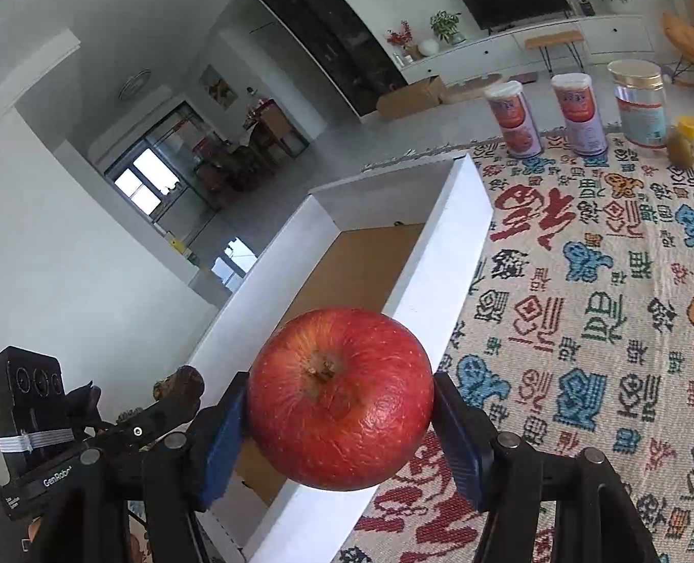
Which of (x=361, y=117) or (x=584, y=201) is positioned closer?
(x=584, y=201)

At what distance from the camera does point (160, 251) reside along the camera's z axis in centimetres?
295.9

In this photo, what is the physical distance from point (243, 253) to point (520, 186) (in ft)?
8.728

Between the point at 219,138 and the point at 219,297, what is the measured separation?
155.34 inches

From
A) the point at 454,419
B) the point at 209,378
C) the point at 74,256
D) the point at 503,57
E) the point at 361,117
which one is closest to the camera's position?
the point at 454,419

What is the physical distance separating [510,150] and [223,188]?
5.164 m

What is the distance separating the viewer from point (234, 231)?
3509 millimetres

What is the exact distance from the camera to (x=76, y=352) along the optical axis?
1.376m

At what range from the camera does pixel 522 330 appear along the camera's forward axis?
27.0cm

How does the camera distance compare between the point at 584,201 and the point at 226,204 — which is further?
the point at 226,204

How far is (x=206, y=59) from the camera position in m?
3.559

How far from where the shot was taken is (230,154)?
4.248 metres

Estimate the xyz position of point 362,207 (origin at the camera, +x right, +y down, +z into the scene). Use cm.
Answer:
(2.6, -12.4, 51.9)

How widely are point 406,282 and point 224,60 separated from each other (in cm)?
491.4

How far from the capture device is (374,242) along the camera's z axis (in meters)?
0.512

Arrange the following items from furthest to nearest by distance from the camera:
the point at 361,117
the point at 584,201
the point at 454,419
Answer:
1. the point at 361,117
2. the point at 584,201
3. the point at 454,419

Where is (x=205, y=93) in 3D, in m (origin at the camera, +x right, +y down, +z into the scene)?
(-2.338, -3.186, 4.218)

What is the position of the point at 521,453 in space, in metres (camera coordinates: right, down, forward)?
(0.046, 0.044, 0.064)

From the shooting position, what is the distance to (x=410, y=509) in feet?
0.710

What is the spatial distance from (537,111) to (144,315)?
2.820 metres

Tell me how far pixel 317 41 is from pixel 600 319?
11.805ft

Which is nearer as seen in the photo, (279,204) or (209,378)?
(209,378)

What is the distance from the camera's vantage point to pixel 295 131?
4.124 metres
